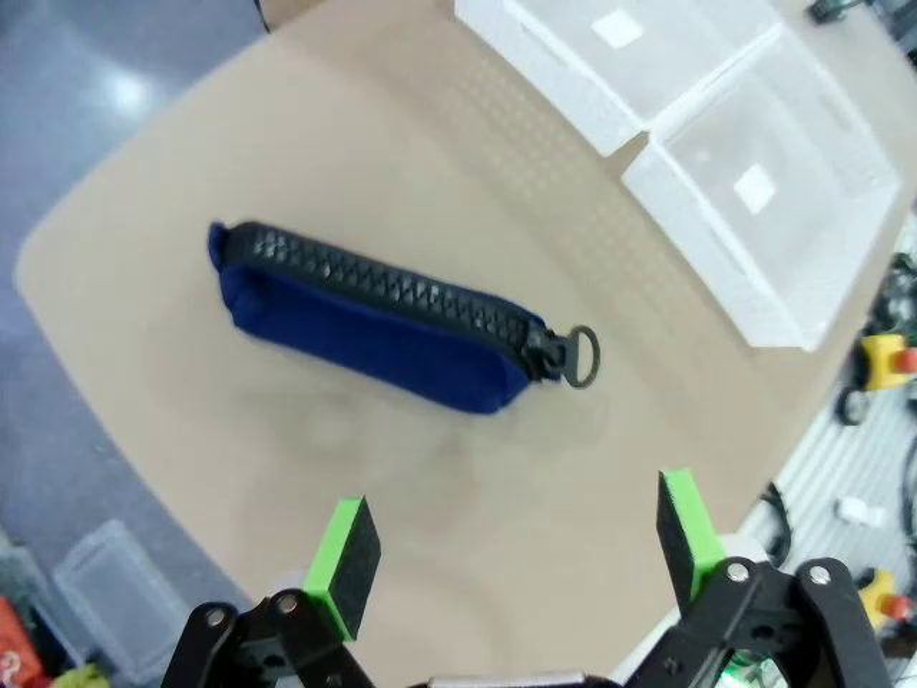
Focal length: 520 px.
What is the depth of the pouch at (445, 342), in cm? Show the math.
Real span ≈ 23.6 cm
Edges: (218, 272), (584, 386)
Span in pixels = √((584 − 218)² + (386 − 272)²) = 383 px
Depth = focal length × real span ÷ span in pixels = 520 × 23.6 ÷ 383 = 32.0 cm
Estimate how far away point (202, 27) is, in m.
1.274
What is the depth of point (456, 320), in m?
0.269
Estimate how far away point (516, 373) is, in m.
0.295
